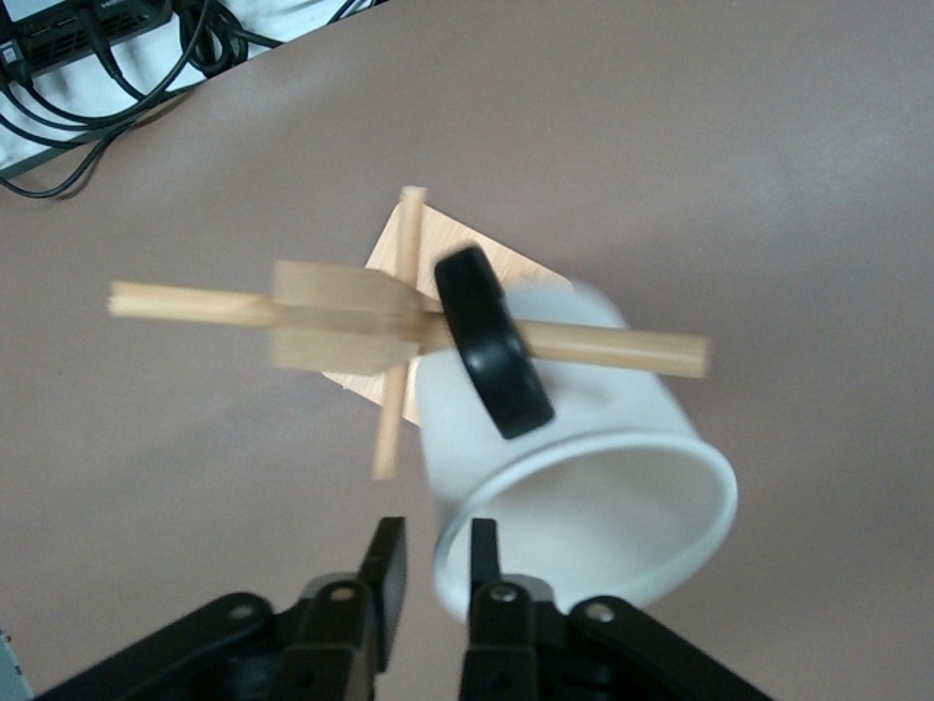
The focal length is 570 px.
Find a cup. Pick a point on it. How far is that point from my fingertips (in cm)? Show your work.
Where the fingertips would meet: pixel (436, 570), depth ≈ 16.4 cm
Cup: pixel (610, 500), depth ≈ 22.3 cm
Ahead = object depth - fingertip depth = 22.3 - 16.4 = 5.9 cm
Right of the fingertips ≈ 6.5 cm
Down from the fingertips ≈ -0.6 cm
Distance = √(ahead² + right² + down²) = √(5.9² + 6.5² + (-0.6)²) = 8.8 cm
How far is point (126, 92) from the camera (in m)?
0.47
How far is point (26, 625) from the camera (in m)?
0.49
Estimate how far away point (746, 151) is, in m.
0.46
